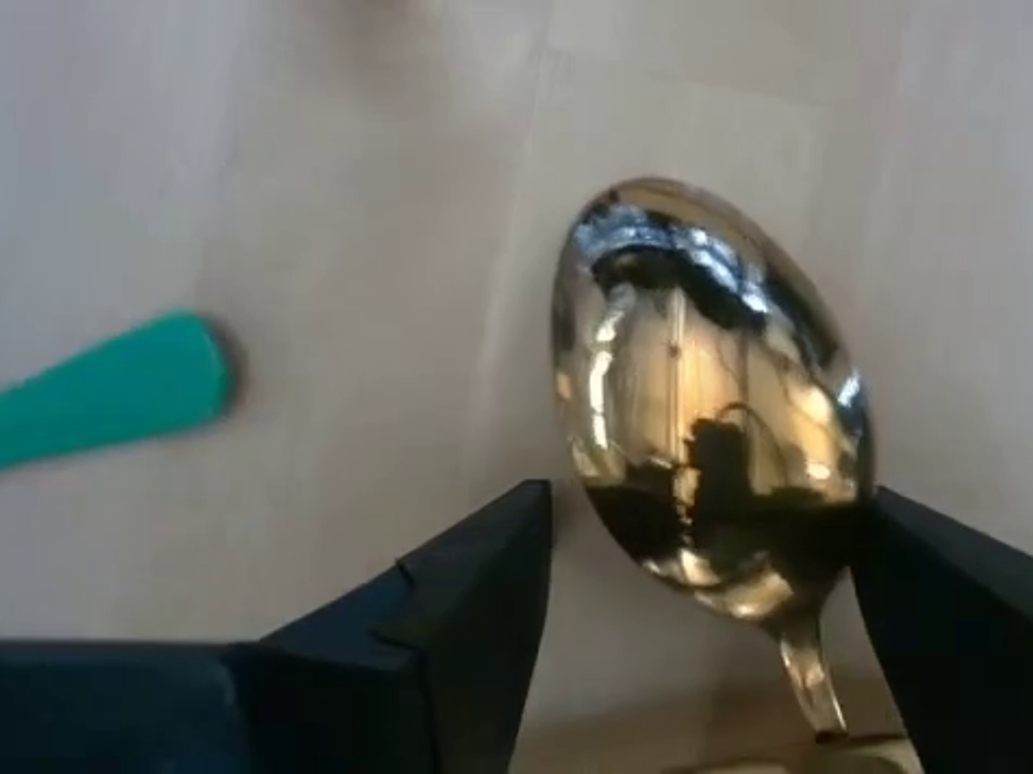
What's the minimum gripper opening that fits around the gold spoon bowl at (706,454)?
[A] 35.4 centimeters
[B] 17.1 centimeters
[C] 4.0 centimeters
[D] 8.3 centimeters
C
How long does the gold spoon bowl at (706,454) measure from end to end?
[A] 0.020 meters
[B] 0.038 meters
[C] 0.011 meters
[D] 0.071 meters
D
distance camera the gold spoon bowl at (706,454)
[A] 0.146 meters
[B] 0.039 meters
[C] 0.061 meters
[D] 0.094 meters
D
